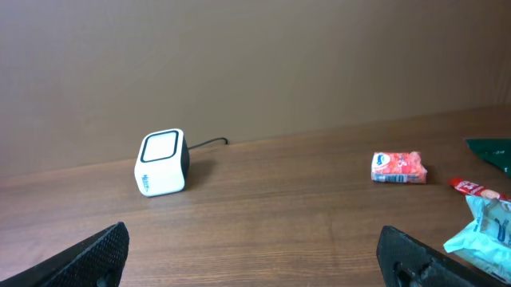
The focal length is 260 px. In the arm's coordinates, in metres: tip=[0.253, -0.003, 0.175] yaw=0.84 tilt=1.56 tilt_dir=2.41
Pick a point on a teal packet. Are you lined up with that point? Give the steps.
Teal packet: pixel (487, 227)
Where the gripper would land if lowered vertically: below the picture
Error right in the picture: about 0.221 m
Error up in the picture: about 0.137 m
Picture right, in the arm's axes = (cos(yaw), sin(yaw)) = (cos(0.84), sin(0.84)) = (0.667, 0.745)
Picture up, in the arm's axes = (-sin(yaw), cos(yaw)) = (-0.745, 0.667)
Move = error right * picture right + error up * picture up = 0.221 * (0.667, 0.745) + 0.137 * (-0.745, 0.667) = (0.045, 0.256) m
Goal = tip + move = (0.253, -0.003) + (0.045, 0.256) = (0.298, 0.253) m
Distance to move = sqrt(0.045^2 + 0.256^2) = 0.260 m
Lined up (within 0.02 m)? 0.260 >= 0.02, so no
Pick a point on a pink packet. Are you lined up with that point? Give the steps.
Pink packet: pixel (398, 167)
Where the gripper would land if lowered vertically: below the picture
Error right in the picture: about 0.194 m
Error up in the picture: about 0.268 m
Picture right, in the arm's axes = (cos(yaw), sin(yaw)) = (cos(0.84), sin(0.84)) = (0.667, 0.745)
Picture up, in the arm's axes = (-sin(yaw), cos(yaw)) = (-0.745, 0.667)
Move = error right * picture right + error up * picture up = 0.194 * (0.667, 0.745) + 0.268 * (-0.745, 0.667) = (-0.070, 0.323) m
Goal = tip + move = (0.253, -0.003) + (-0.070, 0.323) = (0.183, 0.320) m
Distance to move = sqrt((-0.070)^2 + 0.323^2) = 0.330 m
Lined up (within 0.02 m)? 0.330 >= 0.02, so no
